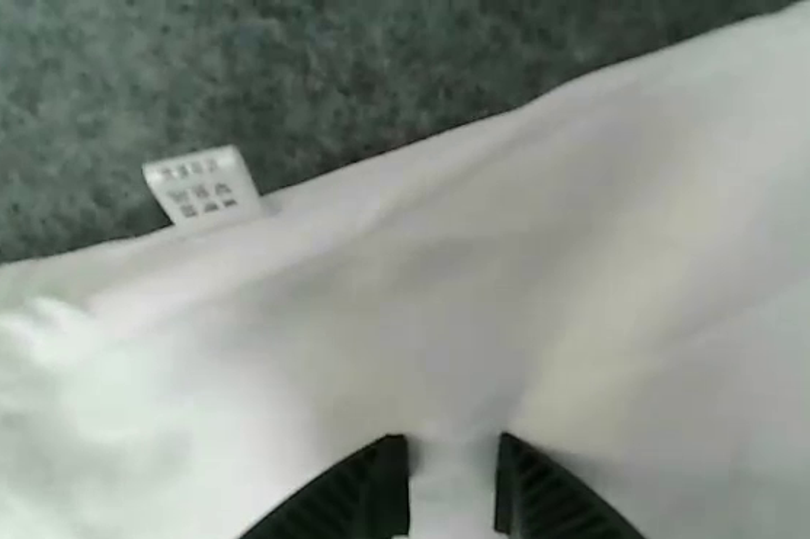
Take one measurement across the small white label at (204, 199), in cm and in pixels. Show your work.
True size ≈ 1.3 cm
Edge pixels: (194, 152), (211, 227)
Apparent size = √((211 - 194)² + (227 - 152)²) = 77 px
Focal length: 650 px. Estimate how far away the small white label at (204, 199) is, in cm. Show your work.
Distance from the camera = focal length · true size / apparent size = 650 · 1.3 / 77 = 11.0 cm
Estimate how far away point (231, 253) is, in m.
0.118
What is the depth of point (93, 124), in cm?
10.9
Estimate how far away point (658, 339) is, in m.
0.125
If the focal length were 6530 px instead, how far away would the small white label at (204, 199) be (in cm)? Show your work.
Distance from the camera = focal length · true size / apparent size = 6530 · 1.3 / 77 = 110.2 cm
